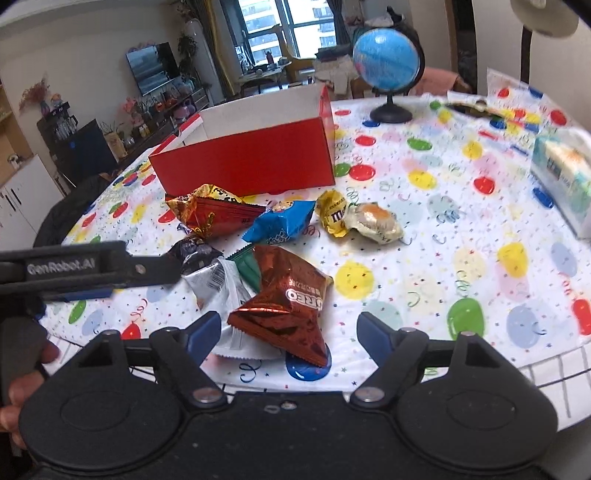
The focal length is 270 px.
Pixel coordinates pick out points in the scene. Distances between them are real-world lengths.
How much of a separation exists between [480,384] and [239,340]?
0.186 m

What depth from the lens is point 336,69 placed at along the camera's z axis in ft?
5.747

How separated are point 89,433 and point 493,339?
0.849ft

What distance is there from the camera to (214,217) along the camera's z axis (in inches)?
12.40

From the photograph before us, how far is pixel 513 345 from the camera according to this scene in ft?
0.544

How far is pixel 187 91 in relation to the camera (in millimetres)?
3512

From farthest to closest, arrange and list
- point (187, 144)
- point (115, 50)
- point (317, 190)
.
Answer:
point (115, 50), point (187, 144), point (317, 190)

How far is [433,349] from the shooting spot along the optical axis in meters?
0.080

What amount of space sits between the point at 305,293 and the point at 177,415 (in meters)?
0.158

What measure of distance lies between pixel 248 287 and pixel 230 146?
19.4 cm

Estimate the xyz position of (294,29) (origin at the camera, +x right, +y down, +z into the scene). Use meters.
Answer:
(0.079, -3.833, 3.612)

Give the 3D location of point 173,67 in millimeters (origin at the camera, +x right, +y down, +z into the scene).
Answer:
(-1832, -2891, 3330)

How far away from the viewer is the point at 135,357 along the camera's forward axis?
0.078m

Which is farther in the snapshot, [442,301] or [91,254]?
[442,301]

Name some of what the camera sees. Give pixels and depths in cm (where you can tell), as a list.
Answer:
- blue globe (388, 63): 39.7 cm
- red-gold bag (218, 214): 31.5 cm
- brown Oreo packet (288, 299): 19.4 cm
- tissue box (562, 174)
- open red box (251, 163): 36.5 cm
- yellow packet (332, 214): 29.8 cm

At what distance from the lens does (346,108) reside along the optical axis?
1.995 feet

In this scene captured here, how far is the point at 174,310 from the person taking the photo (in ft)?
0.940

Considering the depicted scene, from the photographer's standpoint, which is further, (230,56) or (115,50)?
(230,56)
